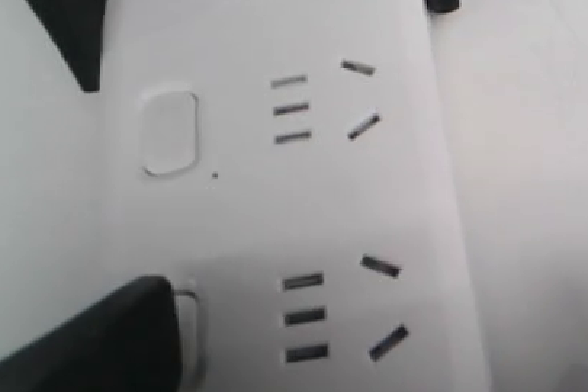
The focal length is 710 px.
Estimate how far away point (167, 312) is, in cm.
11.5
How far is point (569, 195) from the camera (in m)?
0.147
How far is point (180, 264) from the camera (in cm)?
12.5
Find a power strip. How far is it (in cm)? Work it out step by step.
Location: (279, 174)
Endpoints: (109, 245), (460, 229)
Size in the image = √((460 - 109)² + (245 - 229)²) = 351 px
Physical size ≈ 6.2 cm
Depth = focal length · physical size / size in the image = 710 · 6.2 / 351 = 12.5 cm
